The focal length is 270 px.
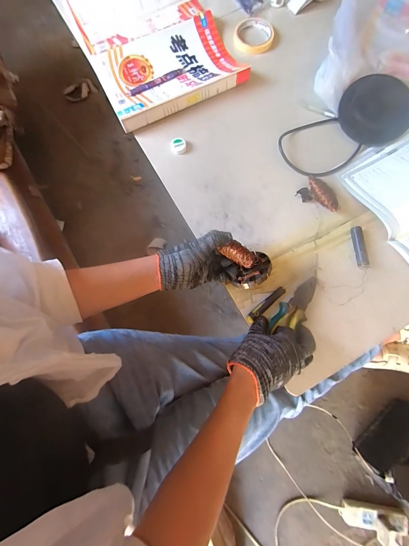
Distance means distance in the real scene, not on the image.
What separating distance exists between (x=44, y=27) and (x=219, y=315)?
59.42 inches

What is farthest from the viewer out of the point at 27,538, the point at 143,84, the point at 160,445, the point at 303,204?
the point at 143,84

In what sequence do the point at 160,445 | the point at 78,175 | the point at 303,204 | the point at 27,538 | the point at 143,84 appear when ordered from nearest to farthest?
the point at 27,538
the point at 160,445
the point at 303,204
the point at 143,84
the point at 78,175

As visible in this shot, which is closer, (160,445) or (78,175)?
(160,445)

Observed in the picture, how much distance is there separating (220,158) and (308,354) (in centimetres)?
41.1

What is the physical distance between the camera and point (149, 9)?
25.01 inches

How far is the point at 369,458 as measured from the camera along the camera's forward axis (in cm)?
70.5

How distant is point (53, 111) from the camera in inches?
43.70

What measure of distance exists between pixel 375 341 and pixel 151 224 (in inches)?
32.55

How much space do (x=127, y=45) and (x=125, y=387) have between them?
720mm

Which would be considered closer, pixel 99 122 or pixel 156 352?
pixel 156 352

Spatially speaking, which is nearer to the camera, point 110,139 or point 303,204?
point 303,204

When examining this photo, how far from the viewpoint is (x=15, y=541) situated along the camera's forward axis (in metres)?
0.18

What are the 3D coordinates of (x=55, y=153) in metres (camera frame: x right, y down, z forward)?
(-0.588, -0.471, 1.049)

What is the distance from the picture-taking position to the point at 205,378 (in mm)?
554

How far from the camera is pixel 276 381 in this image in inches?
15.04

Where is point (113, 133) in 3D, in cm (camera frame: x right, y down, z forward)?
(-36.2, -55.1, 105.1)

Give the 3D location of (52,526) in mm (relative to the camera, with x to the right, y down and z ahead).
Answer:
(-121, 201, 211)

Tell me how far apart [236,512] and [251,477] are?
0.320ft

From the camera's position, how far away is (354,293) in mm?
452

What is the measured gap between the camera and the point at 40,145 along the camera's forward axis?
1.06 metres

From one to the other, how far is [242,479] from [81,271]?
766 mm

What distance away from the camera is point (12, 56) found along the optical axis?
1.24 meters
